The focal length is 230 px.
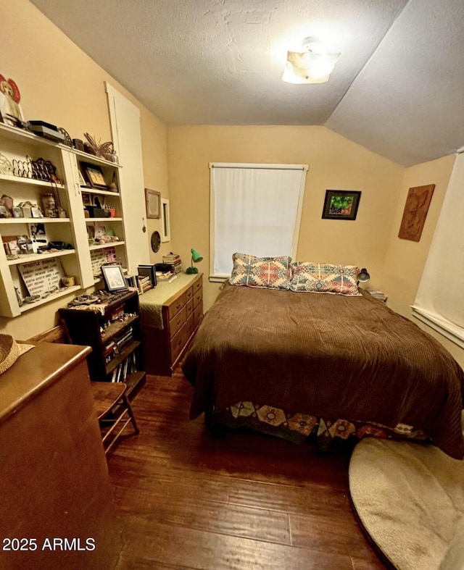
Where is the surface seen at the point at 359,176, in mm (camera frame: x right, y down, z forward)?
(1514, -1294, 2748)

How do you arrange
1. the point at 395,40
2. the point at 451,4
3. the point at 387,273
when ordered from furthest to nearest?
the point at 387,273 > the point at 395,40 > the point at 451,4

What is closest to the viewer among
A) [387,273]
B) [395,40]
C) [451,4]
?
[451,4]

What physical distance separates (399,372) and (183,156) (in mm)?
3062

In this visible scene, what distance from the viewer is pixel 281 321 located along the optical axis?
1686mm

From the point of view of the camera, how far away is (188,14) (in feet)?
4.10

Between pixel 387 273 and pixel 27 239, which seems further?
pixel 387 273

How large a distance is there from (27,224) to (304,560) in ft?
7.04

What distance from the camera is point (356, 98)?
193cm

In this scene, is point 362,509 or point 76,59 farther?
point 76,59

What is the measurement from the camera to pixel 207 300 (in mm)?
3393

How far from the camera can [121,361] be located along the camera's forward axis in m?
1.78

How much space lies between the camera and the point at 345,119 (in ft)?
7.55

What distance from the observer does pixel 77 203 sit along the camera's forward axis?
1443 millimetres

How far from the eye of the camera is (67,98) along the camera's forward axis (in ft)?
4.76

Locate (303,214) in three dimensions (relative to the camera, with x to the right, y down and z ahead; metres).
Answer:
(0.91, -0.90, 2.93)

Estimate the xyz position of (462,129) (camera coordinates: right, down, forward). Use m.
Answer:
(1.71, -1.16, 1.71)

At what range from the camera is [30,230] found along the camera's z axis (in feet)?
4.22

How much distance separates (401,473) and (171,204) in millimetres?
3287

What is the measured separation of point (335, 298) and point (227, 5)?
2.19 m

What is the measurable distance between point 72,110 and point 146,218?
41.6 inches

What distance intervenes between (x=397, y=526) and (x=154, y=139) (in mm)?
3558

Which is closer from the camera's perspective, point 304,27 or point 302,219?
point 304,27
